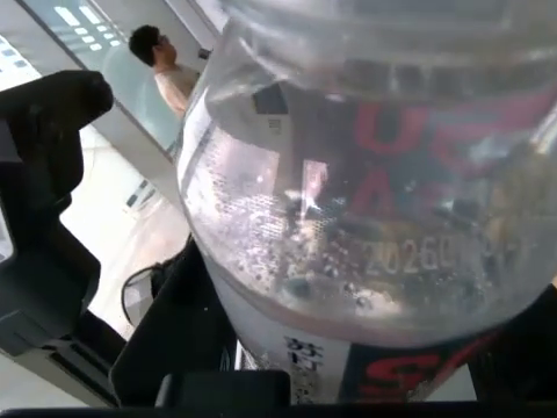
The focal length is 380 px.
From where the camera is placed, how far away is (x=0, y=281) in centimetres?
23.2

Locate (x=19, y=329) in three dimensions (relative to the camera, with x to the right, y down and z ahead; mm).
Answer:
(-171, 79, 255)

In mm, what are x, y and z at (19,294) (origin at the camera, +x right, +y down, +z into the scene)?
(-160, 53, 240)

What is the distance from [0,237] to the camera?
215mm

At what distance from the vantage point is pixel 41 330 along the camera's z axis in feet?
0.85

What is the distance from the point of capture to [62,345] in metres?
0.28

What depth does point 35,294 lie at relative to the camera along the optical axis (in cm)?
24.3

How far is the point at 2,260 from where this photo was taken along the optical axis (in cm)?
22.4

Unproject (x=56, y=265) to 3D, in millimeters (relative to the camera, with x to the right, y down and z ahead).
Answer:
(-143, 36, 247)

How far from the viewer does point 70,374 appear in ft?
0.94

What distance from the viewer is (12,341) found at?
26.0 centimetres

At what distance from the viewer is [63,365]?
283mm
